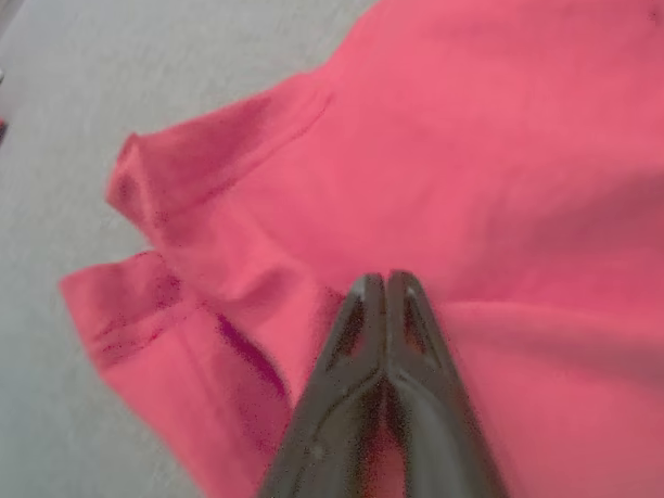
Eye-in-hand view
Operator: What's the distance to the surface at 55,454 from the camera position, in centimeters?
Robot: 24.7 cm
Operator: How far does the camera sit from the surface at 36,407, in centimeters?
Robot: 26.6 cm
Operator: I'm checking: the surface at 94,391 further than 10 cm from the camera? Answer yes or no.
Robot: Yes
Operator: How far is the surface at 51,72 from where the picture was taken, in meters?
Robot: 0.385 m
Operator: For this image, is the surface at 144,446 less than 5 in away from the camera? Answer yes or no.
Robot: No
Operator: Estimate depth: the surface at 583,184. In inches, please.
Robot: 3.6 in
